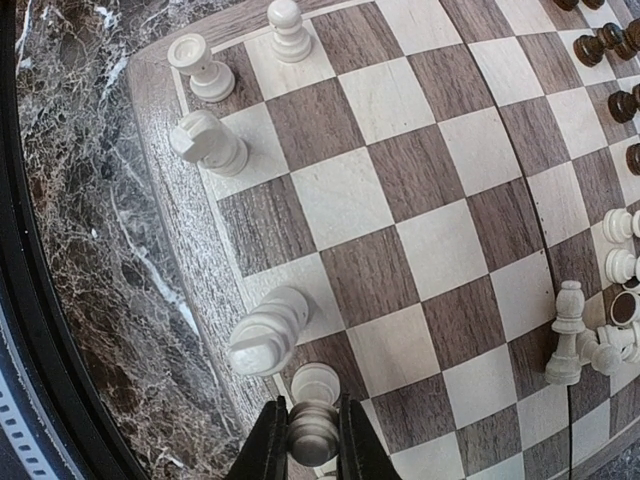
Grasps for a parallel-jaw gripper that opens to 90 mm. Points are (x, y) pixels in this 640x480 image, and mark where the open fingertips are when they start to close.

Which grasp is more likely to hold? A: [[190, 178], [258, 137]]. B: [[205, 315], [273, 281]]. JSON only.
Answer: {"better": "A", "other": "misses"}

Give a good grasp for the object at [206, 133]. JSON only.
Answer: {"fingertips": [[202, 105], [249, 210]]}

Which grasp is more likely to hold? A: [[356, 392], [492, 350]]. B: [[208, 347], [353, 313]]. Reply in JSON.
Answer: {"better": "B", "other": "misses"}

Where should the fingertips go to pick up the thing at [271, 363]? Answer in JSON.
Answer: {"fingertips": [[223, 287], [327, 354]]}

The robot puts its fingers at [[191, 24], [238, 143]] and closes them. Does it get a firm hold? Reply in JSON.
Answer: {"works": false, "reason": "blocked"}

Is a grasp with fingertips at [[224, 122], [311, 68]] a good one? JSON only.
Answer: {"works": false, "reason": "slips"}

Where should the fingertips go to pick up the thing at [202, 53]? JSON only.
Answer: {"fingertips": [[172, 110], [249, 50]]}

